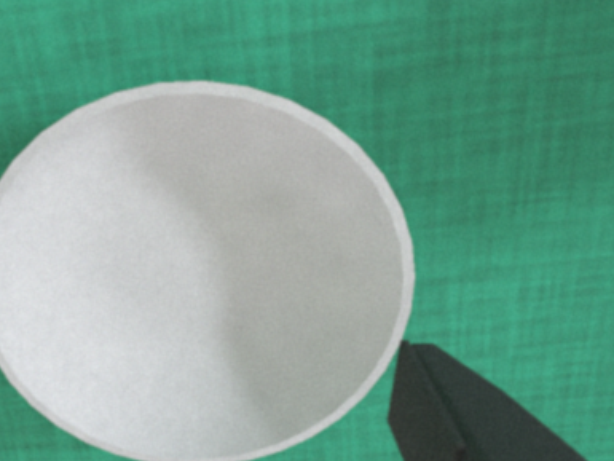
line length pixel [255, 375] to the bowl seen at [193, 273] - 4 cm
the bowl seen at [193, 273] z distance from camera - 22 cm
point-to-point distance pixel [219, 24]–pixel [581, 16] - 10 cm
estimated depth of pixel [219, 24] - 19 cm
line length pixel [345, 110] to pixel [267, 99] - 4 cm
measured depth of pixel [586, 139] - 23 cm
